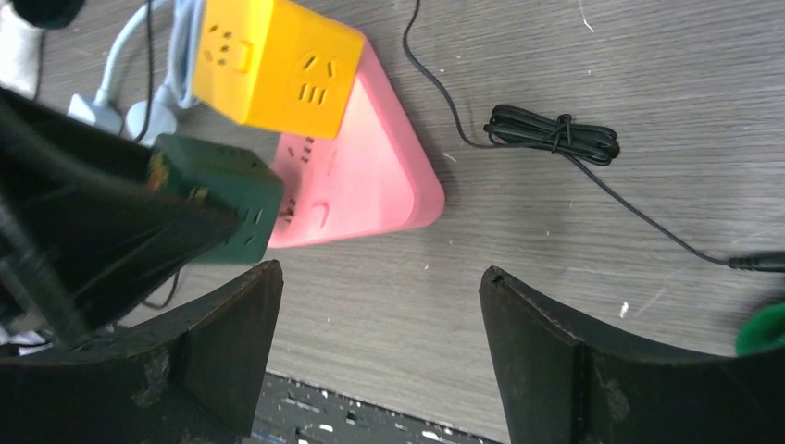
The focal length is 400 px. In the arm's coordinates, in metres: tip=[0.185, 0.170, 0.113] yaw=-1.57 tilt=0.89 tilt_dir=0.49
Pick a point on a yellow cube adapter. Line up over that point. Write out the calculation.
Yellow cube adapter: pixel (279, 53)
Spot straight below the gripper: (469, 239)
Gap right in the picture: about -0.058 m
Gap up in the picture: about 0.092 m
Picture right, in the arm's axes = (cos(yaw), sin(yaw)) = (cos(-1.57), sin(-1.57)) = (0.001, -1.000)
Picture up, in the arm's axes = (-sin(yaw), cos(yaw)) = (1.000, 0.001)
Move = gap right * picture right + gap up * picture up = -0.058 * (0.001, -1.000) + 0.092 * (1.000, 0.001) = (0.092, 0.058) m
New position = tip + move = (0.185, 0.170) + (0.092, 0.058) = (0.277, 0.228) m
Distance to move = sqrt(0.092^2 + 0.058^2) = 0.109 m
Already lined up (within 0.02 m)? 0.109 >= 0.02, so no
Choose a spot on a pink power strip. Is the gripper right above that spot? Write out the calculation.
Pink power strip: pixel (364, 190)
Spot straight below the gripper: (469, 239)
Gap right in the picture: about -0.042 m
Gap up in the picture: about 0.030 m
Picture right, in the arm's axes = (cos(yaw), sin(yaw)) = (cos(-1.57), sin(-1.57)) = (0.001, -1.000)
Picture up, in the arm's axes = (-sin(yaw), cos(yaw)) = (1.000, 0.001)
Move = gap right * picture right + gap up * picture up = -0.042 * (0.001, -1.000) + 0.030 * (1.000, 0.001) = (0.030, 0.042) m
New position = tip + move = (0.185, 0.170) + (0.030, 0.042) = (0.215, 0.212) m
Distance to move = sqrt(0.030^2 + 0.042^2) = 0.052 m
Lined up (within 0.02 m)? 0.052 >= 0.02, so no
